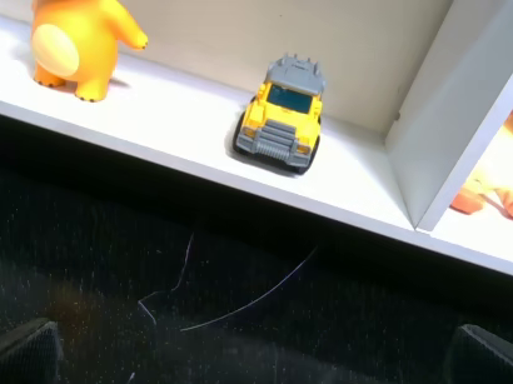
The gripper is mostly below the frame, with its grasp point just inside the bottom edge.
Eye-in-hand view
For the fingers to point straight at the yellow truck at column 278, row 131, how much horizontal and vertical travel is needed? [metres] -> right 0.021 metres, up 0.004 metres
What advance is still needed to bring the fingertips level with the yellow truck at column 278, row 131? [metres] -> 0.223 metres
